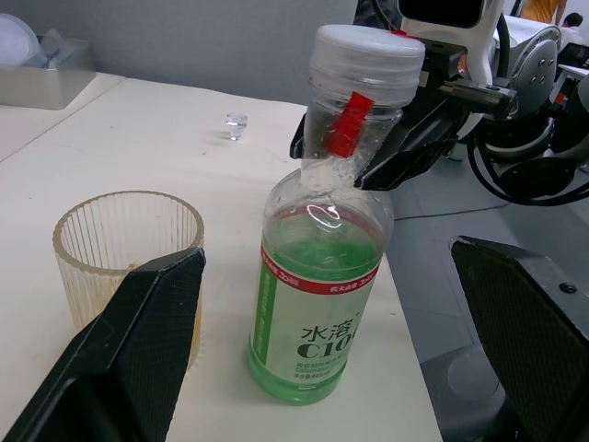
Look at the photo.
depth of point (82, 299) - 16.1 centimetres
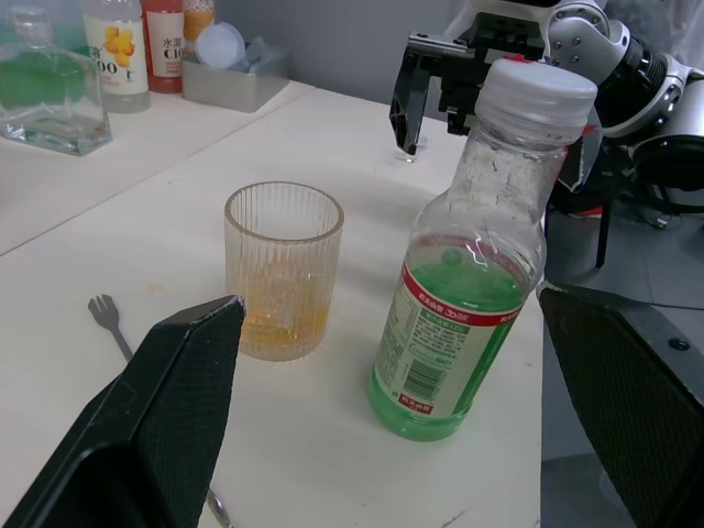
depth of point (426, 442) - 24.8 centimetres
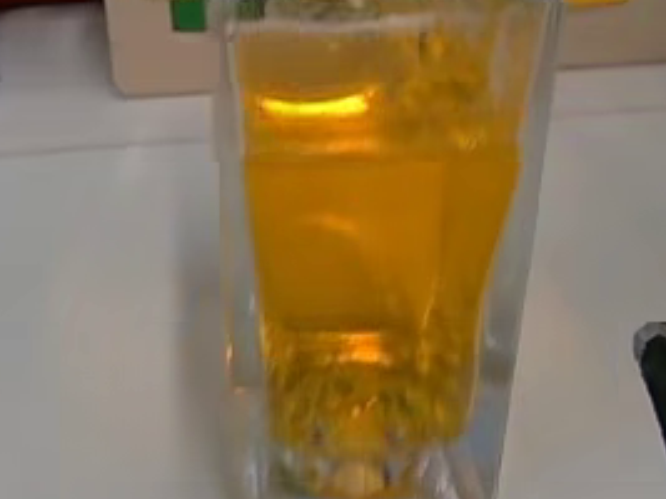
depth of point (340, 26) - 15.3 centimetres
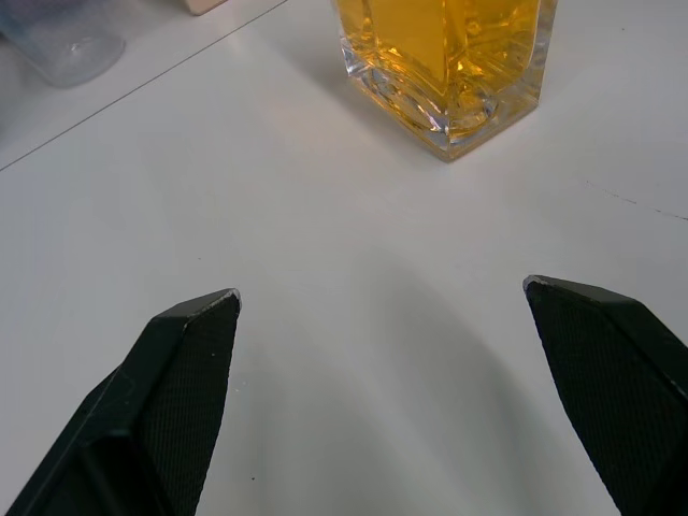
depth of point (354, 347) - 14.8 centimetres
